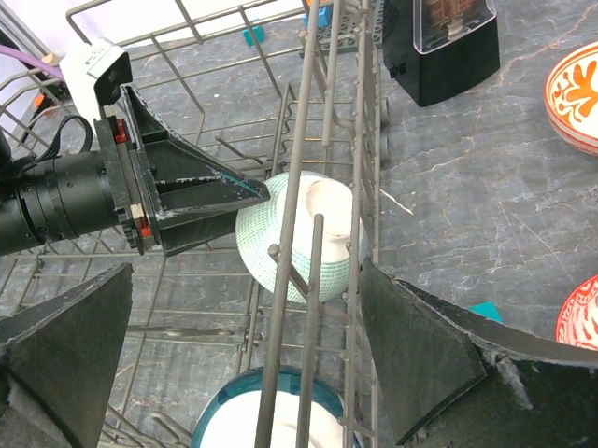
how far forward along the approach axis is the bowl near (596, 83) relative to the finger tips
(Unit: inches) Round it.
approx. 9 in
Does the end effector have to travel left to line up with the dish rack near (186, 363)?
yes
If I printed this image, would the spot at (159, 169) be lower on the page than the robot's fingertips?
no
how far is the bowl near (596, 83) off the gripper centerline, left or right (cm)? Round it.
right: 31 cm
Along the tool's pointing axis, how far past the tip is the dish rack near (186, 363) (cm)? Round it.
approx. 7 cm
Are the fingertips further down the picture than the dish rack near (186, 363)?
no
